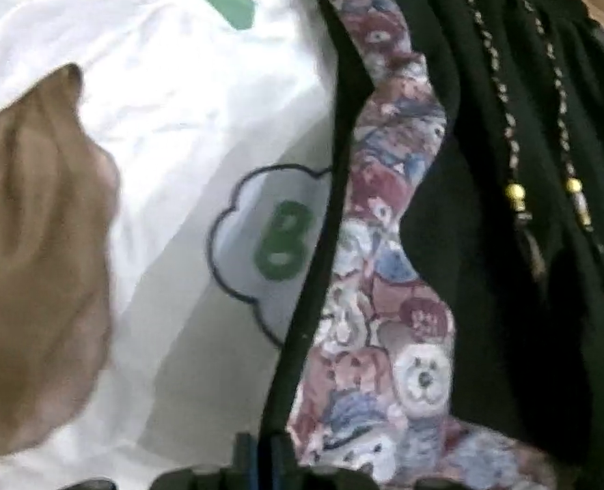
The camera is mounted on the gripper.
Between the spot seen at 536,186 and the spot at 562,162, how far is it, in meters? Just the number.
Answer: 0.043
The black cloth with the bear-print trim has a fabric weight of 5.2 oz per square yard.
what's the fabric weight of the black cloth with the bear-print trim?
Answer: 5.2 oz per square yard
the spot at 235,419 further than 0.42 m from cam
Reply YES or NO.
Answer: NO
i need the depth for the spot at 579,5
(in meters) Just the number.
Answer: 0.445
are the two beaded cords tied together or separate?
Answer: They're separate, lying side by side.
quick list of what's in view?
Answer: brown cloth, white cloth with a green B, black cloth with bear-print trim, two beaded cords
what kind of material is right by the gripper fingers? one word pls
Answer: Fabric
